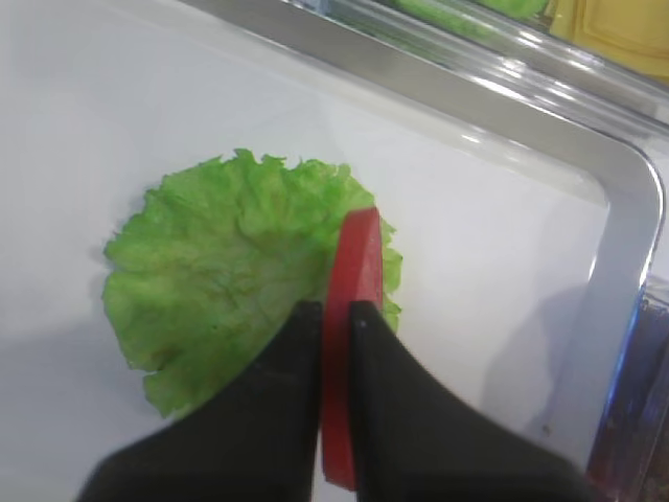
I'd like to know the distance between the lettuce at 235,272 and the spot at pixel 344,151. (in meters) Answer in JSON. -> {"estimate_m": 0.08}
Tell me the distance from the viewpoint to the spot at pixel 344,151. (in meters) Answer in JSON. -> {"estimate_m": 0.24}
Tell which is farther away: the spot at pixel 539,377 or the lettuce at 235,272. Answer in JSON. -> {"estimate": "spot at pixel 539,377"}
Next, the distance between the spot at pixel 166,139 and the spot at pixel 24,361. (in meters) Answer in JSON. -> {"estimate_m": 0.11}
